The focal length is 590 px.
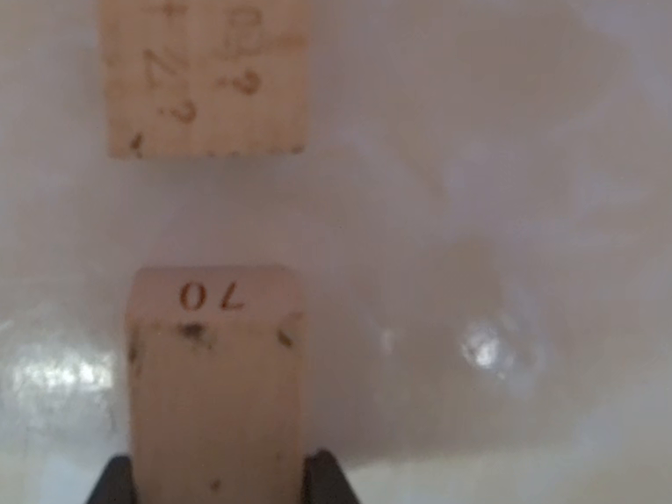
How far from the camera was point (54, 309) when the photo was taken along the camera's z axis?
0.09 metres

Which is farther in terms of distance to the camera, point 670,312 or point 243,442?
point 670,312

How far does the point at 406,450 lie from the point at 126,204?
61 mm

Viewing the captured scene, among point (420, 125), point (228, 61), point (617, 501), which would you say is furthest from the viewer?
point (617, 501)

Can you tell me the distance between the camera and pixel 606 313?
0.346 feet

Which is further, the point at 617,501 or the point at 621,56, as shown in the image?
the point at 617,501

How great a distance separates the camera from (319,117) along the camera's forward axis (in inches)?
3.33

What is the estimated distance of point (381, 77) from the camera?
8.4 centimetres

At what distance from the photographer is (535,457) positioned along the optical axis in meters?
0.12

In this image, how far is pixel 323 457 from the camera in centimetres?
9.9

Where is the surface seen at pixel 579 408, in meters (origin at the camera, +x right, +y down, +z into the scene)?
(0.038, 0.023, 0.112)

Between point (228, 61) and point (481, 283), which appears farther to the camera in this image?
point (481, 283)

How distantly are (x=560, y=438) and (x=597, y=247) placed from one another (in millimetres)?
32

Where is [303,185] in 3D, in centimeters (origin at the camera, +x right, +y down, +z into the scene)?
(-0.5, -0.9, 8.8)

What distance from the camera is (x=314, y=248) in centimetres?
9.3

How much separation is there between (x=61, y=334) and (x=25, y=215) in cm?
2.0

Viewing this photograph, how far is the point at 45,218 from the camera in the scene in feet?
0.27

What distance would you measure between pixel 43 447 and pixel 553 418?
0.09 m

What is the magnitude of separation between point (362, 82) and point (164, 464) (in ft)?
0.19

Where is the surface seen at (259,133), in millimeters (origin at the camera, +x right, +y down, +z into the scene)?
(-9, -13, 71)

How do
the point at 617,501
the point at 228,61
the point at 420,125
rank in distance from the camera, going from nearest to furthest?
the point at 228,61
the point at 420,125
the point at 617,501

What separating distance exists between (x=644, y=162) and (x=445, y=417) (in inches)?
1.88

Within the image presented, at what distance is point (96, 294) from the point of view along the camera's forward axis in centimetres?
9.0
